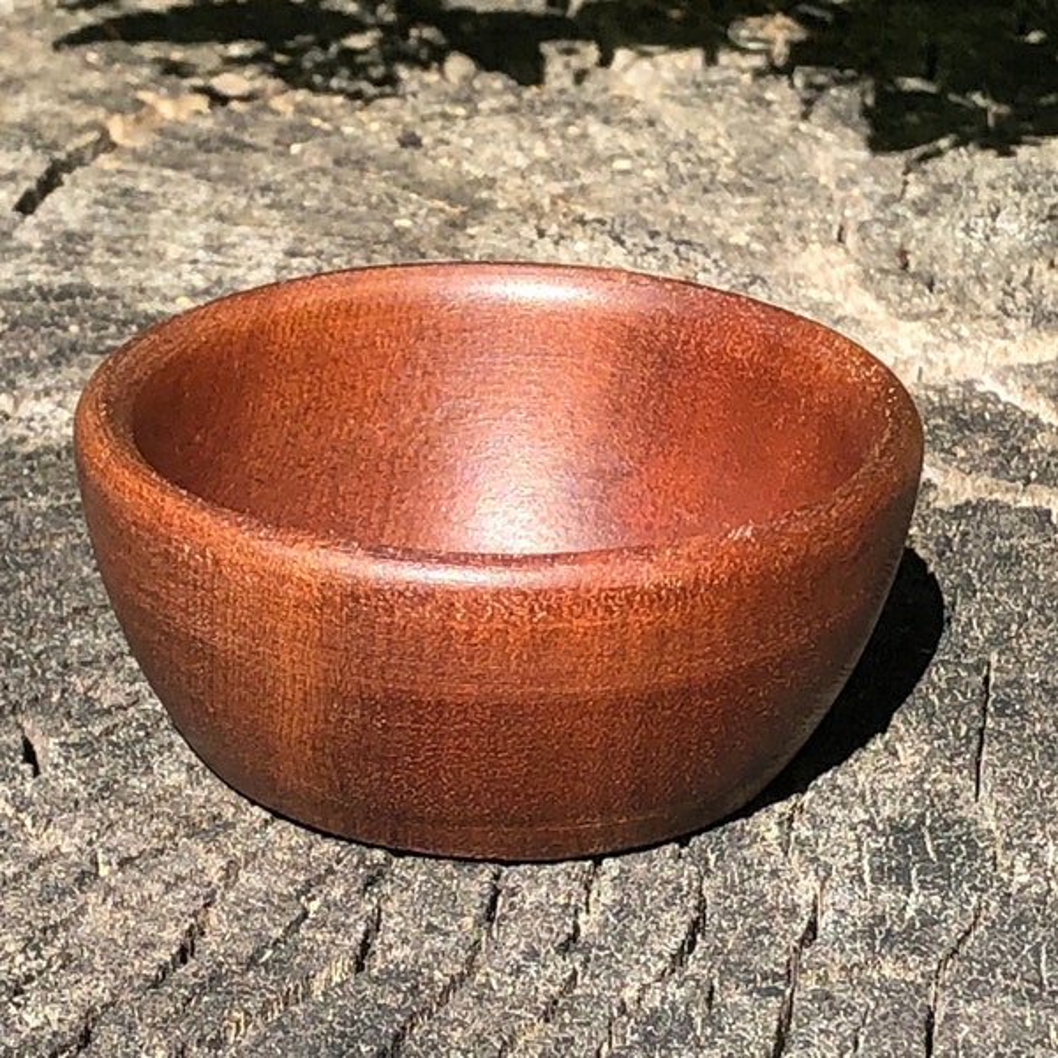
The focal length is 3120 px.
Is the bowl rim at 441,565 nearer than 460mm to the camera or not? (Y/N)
Y
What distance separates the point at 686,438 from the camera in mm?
About 392mm
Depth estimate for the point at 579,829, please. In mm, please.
About 334mm
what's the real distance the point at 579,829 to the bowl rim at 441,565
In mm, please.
About 38mm
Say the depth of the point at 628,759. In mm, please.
About 327mm
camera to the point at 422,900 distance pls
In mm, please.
About 334mm
